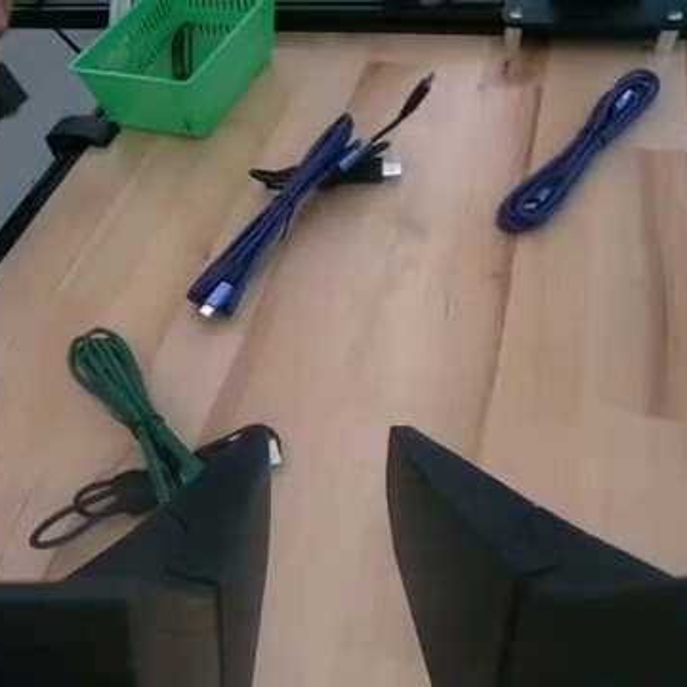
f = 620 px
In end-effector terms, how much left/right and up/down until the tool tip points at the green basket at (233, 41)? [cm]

left 4.1 cm; up 10.8 cm

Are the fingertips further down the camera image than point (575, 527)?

no

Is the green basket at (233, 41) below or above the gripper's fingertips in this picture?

above

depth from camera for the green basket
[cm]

45.7 cm

